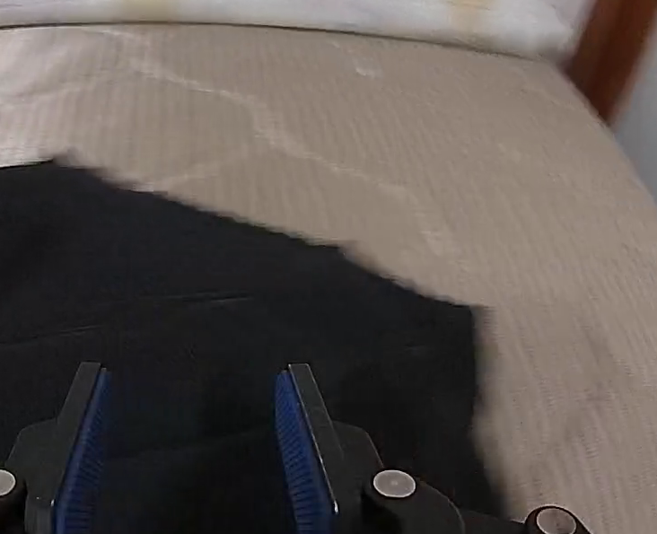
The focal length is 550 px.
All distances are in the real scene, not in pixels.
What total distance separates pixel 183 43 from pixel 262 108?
86 mm

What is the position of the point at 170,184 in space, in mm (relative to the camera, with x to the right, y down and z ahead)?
(-77, -41, 262)

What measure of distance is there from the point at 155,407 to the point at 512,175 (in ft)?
0.82

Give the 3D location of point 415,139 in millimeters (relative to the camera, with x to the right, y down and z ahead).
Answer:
(54, -75, 327)

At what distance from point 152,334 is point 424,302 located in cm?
11.9

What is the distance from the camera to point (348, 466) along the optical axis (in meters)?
0.09

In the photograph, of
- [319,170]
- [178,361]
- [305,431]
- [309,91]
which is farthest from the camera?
[309,91]

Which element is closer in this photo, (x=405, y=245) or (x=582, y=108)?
(x=405, y=245)

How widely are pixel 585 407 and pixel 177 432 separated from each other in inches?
7.17

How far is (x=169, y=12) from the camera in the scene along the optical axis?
34.3 centimetres

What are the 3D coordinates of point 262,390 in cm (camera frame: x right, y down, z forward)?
(-2.3, 4.5, 19.7)

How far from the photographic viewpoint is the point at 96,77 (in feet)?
0.99

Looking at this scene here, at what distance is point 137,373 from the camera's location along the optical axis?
19.2 centimetres

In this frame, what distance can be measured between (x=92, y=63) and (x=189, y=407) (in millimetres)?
240

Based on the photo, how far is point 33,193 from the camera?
23.7 cm

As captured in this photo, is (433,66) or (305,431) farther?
(433,66)

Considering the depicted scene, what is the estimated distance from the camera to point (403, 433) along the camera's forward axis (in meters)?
0.20

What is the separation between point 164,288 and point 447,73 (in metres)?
0.28

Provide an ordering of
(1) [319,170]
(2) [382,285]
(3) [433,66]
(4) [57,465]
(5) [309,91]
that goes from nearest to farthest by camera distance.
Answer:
(4) [57,465]
(2) [382,285]
(1) [319,170]
(5) [309,91]
(3) [433,66]

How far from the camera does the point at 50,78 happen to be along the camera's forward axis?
0.29 metres

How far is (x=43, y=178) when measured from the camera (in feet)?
0.80

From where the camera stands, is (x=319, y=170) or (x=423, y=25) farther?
(x=423, y=25)

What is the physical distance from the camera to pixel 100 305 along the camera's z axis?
0.698ft
